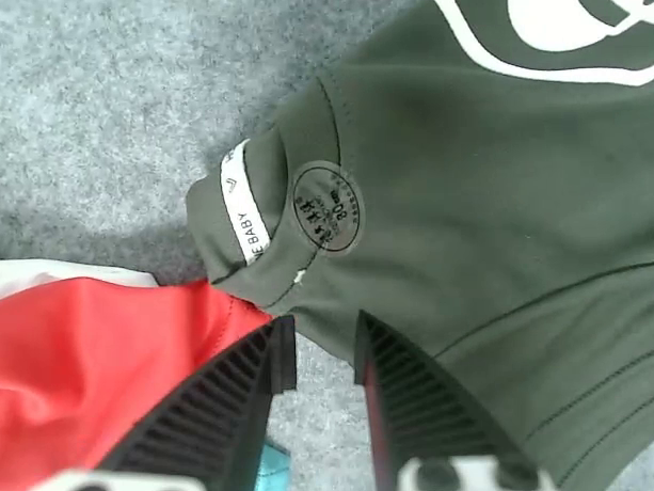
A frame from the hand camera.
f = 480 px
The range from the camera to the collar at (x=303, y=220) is 16.5 centimeters.
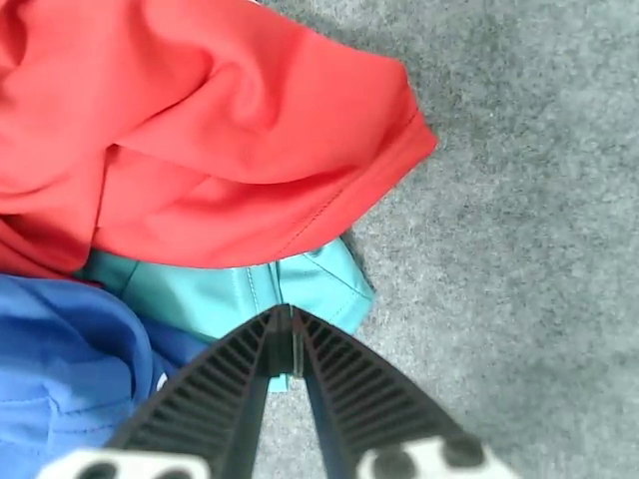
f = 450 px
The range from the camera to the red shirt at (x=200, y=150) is 15.0 centimeters.
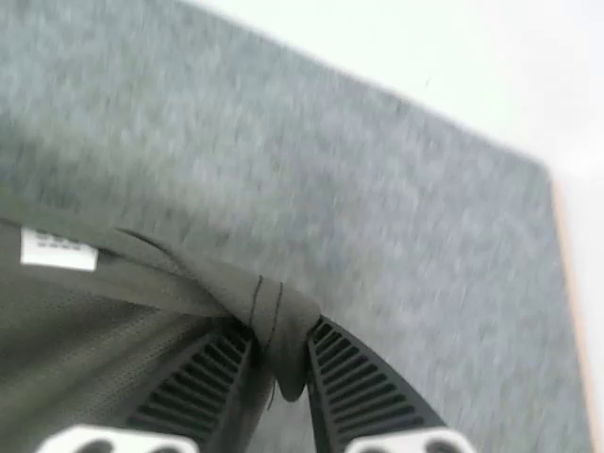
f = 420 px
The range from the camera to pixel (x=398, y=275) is 29.4 centimeters.
